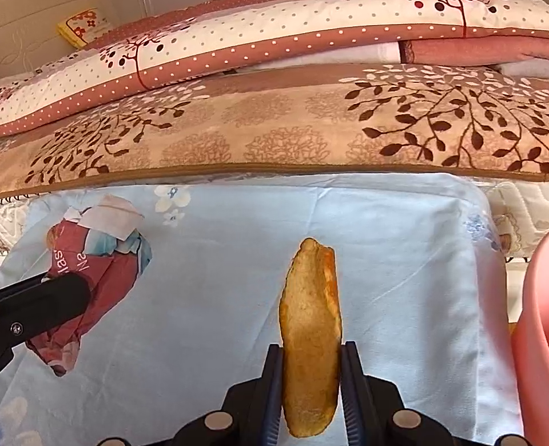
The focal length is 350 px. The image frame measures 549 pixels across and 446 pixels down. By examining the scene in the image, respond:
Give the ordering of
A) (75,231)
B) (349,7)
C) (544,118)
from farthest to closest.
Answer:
(349,7)
(544,118)
(75,231)

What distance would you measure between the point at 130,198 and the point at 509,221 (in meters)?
0.482

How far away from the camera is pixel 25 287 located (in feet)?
0.439

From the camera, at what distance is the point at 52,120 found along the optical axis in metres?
0.747

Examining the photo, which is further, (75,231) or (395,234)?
(395,234)

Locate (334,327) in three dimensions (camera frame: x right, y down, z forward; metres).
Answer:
(0.021, 0.037, 0.119)

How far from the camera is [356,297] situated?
9.09 inches

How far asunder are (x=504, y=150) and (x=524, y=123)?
66 mm

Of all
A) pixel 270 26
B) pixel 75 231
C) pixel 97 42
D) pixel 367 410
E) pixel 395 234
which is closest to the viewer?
pixel 367 410

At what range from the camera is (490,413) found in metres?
0.138

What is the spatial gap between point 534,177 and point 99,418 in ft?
1.656

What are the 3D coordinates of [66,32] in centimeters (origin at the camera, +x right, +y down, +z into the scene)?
(-116.6, -108.2, 149.3)

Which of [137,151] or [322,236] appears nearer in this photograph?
[322,236]

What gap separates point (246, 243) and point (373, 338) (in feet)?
0.438

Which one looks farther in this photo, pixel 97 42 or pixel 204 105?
pixel 97 42

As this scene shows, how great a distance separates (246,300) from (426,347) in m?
0.128

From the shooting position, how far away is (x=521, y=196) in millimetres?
386

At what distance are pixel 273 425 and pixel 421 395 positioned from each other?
128 mm

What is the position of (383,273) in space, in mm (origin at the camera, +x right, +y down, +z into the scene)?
(77, 35, 241)

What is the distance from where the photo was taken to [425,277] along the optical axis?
0.746ft

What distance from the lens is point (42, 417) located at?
19.1 centimetres

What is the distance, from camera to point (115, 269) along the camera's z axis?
0.146 metres

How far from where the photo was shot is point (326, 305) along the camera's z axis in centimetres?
12.2
